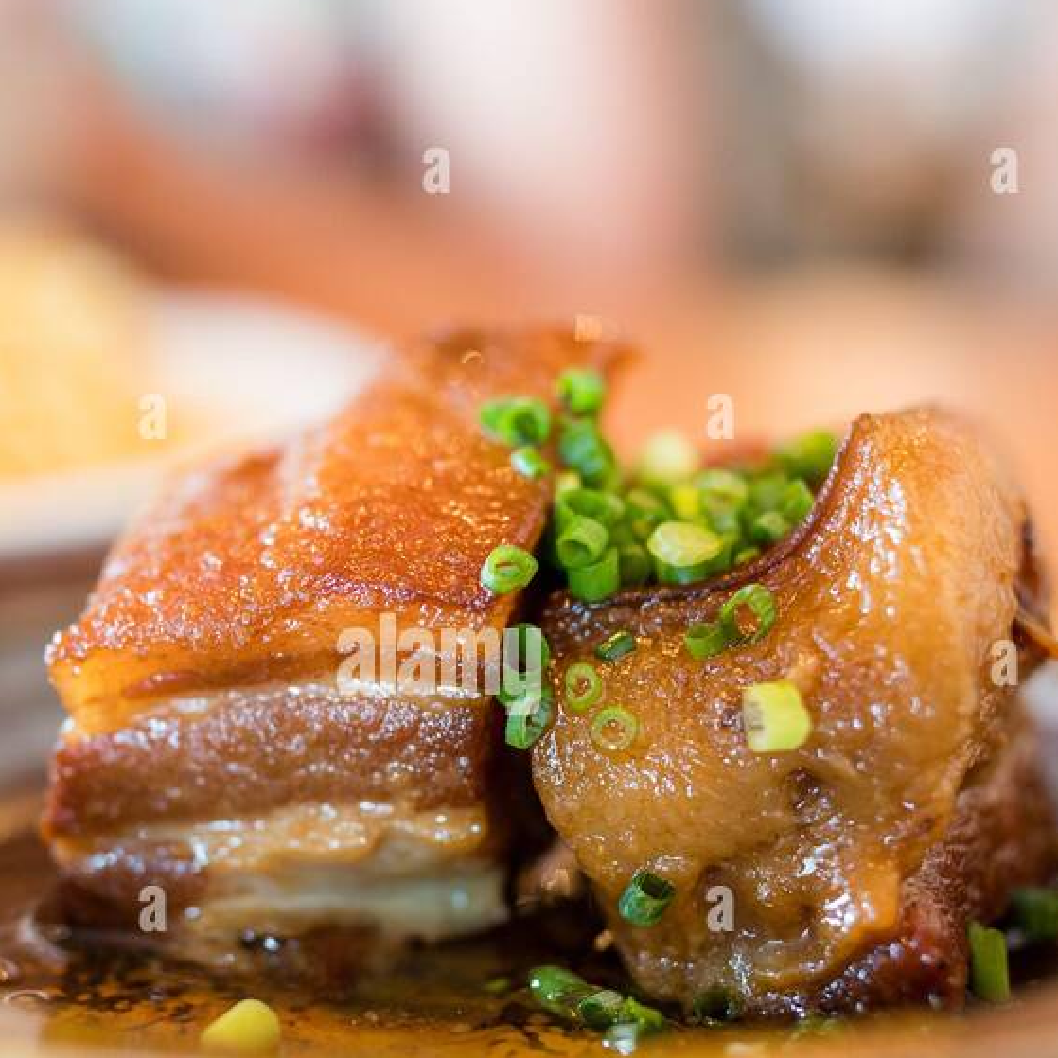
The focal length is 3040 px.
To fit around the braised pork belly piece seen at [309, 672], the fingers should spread 41 millimeters.
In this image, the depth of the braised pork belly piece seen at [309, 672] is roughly 254 millimeters.
